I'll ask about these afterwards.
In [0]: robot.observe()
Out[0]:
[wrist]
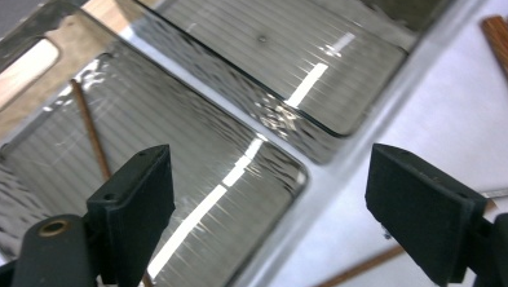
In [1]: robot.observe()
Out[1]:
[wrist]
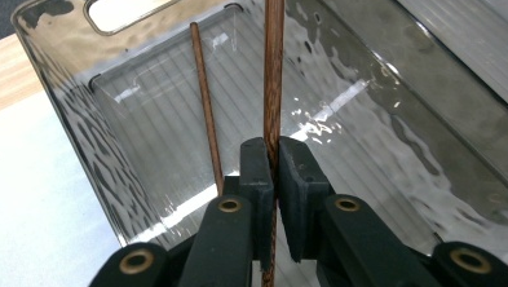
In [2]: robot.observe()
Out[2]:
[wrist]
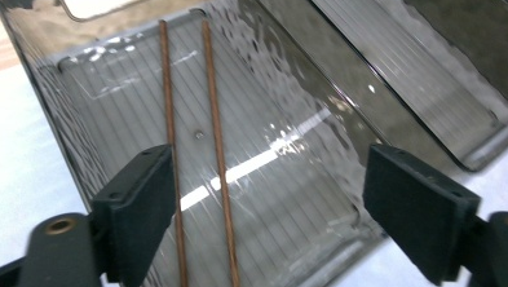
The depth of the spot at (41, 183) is 202 mm.
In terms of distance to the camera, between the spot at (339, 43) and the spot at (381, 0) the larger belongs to the spot at (381, 0).
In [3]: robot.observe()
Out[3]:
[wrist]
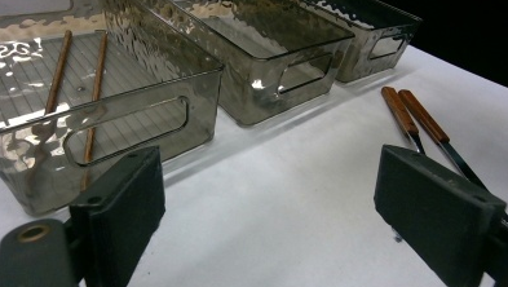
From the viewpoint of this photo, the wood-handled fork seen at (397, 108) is 345 mm away.
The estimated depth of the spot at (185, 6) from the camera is 439 mm.
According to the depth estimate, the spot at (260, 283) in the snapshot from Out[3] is 176 mm from the camera.
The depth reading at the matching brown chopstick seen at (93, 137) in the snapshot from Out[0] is 261 mm.
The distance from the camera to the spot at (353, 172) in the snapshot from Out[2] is 202 mm.
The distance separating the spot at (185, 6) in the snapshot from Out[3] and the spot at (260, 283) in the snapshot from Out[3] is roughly 419 mm.
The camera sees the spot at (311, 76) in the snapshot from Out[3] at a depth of 363 mm.
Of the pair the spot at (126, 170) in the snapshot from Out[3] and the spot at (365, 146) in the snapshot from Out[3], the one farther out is the spot at (365, 146) in the snapshot from Out[3].
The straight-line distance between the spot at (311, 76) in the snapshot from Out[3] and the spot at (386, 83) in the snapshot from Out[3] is 131 mm.
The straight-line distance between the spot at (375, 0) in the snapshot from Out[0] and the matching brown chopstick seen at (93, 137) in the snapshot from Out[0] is 310 mm.
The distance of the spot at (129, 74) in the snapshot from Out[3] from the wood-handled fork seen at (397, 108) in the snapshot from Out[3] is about 319 mm.
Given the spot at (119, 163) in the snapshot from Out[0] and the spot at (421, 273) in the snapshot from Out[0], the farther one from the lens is the spot at (119, 163) in the snapshot from Out[0].
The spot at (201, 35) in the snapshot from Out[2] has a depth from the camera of 272 mm.
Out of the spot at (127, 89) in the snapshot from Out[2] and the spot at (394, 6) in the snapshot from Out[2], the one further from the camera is the spot at (394, 6) in the snapshot from Out[2].
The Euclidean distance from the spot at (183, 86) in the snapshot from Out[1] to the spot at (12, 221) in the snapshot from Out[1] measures 153 mm.
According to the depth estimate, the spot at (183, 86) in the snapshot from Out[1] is 223 mm from the camera.
